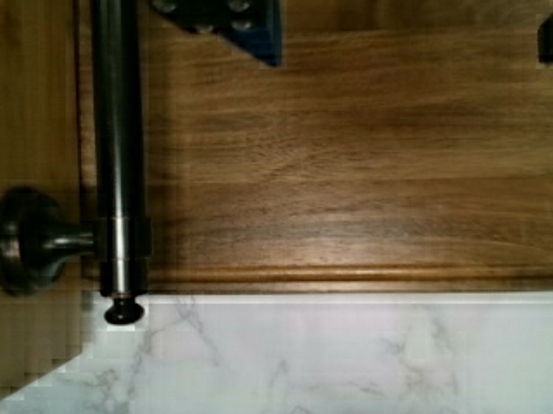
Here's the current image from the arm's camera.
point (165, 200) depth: 32 centimeters
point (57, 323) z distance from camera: 29 centimeters
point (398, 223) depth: 31 centimeters
